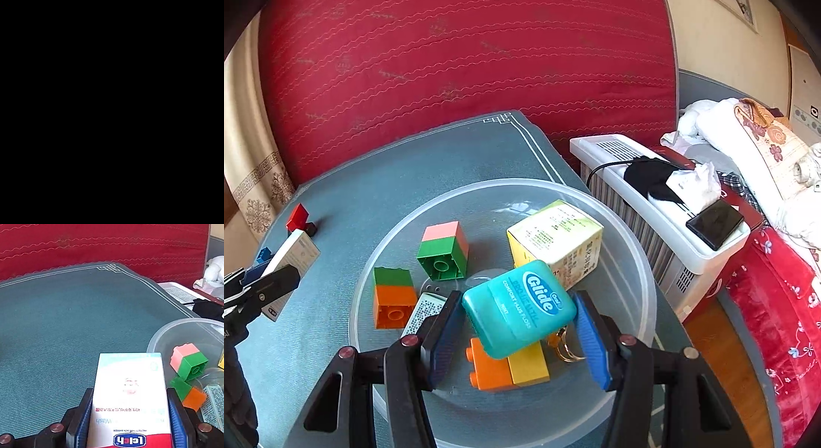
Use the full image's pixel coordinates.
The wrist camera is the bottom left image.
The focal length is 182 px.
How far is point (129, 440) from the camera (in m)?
0.085
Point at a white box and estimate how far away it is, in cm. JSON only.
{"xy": [130, 402], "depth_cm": 10.1}
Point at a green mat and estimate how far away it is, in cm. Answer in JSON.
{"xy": [37, 325], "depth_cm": 29.2}
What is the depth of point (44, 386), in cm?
20.6
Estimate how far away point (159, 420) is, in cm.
9.3
